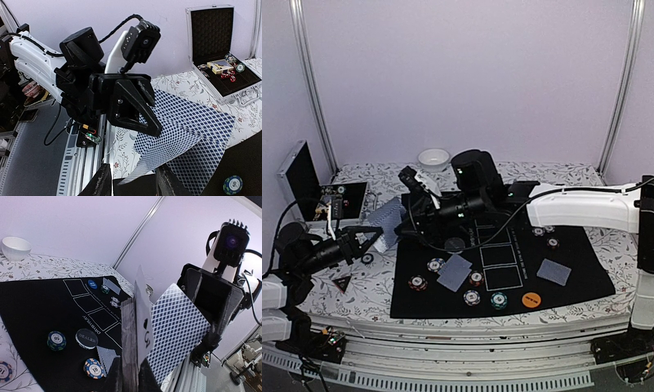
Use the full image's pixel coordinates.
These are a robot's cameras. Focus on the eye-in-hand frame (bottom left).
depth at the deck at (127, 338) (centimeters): 9
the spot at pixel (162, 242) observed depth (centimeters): 87
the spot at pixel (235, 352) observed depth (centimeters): 66
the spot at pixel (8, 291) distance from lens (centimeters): 26
